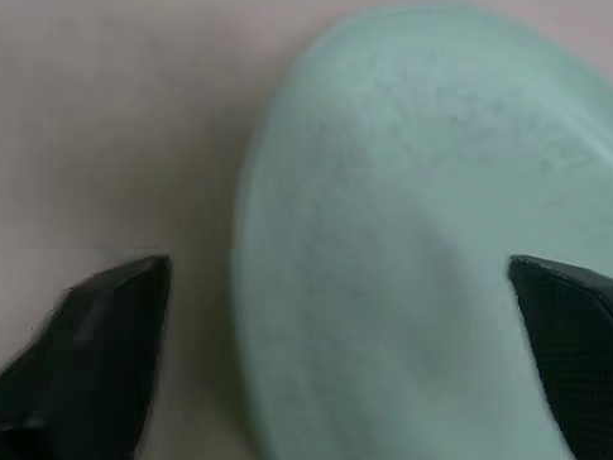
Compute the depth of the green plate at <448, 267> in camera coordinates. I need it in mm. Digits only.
138

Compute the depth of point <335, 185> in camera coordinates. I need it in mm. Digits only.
129

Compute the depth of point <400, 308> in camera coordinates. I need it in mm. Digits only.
125

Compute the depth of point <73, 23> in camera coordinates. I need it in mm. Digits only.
120

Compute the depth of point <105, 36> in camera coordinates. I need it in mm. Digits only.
122

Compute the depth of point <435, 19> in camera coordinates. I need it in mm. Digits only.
169

